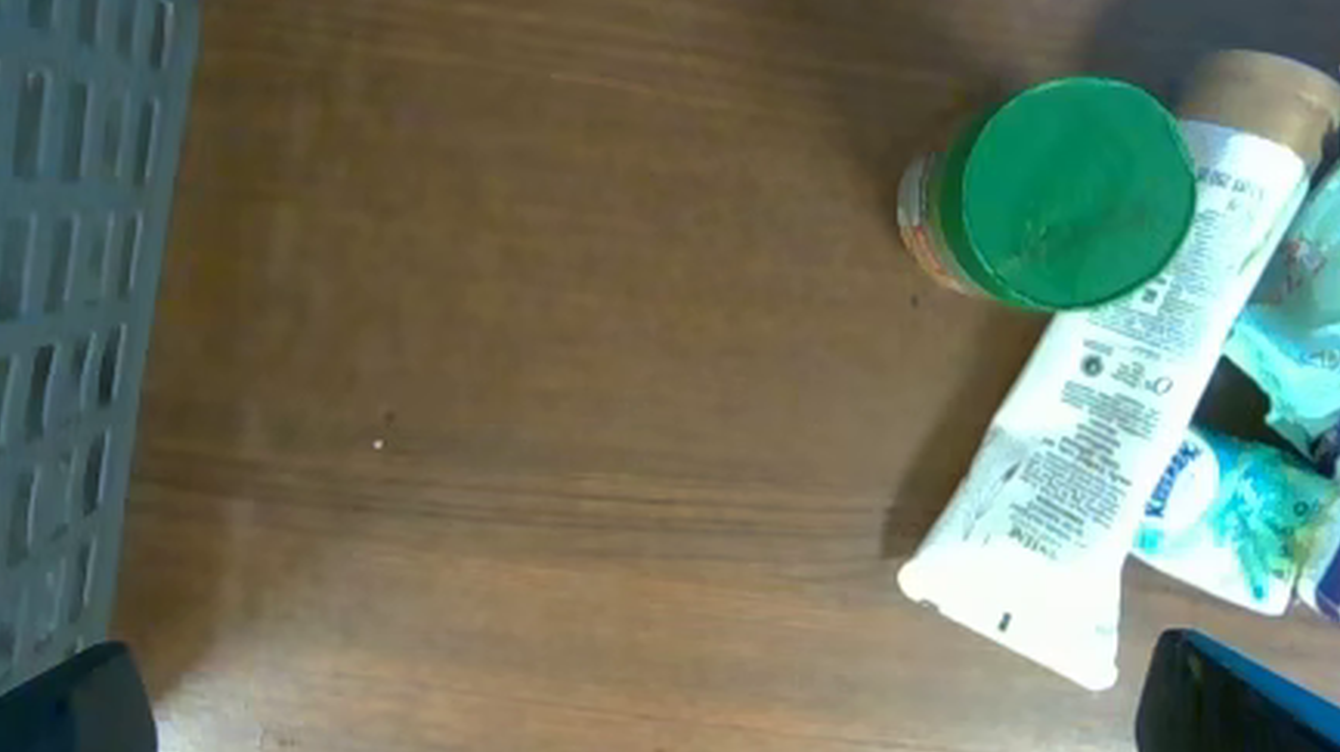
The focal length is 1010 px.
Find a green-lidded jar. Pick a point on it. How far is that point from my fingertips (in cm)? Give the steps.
Where the fingertips would meet: at (645, 695), depth ≈ 9.5 cm
Green-lidded jar: at (1044, 211), depth ≈ 27.8 cm
Ahead = object depth − fingertip depth = 27.8 − 9.5 = 18.3 cm
Right of the fingertips ≈ 10.9 cm
Down from the fingertips ≈ -6.9 cm
Total distance = √(ahead² + right² + down²) = √(18.3² + 10.9² + (-6.9)²) = 22.4 cm
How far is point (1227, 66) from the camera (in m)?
0.324
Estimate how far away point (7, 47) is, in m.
0.233
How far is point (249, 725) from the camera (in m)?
0.386
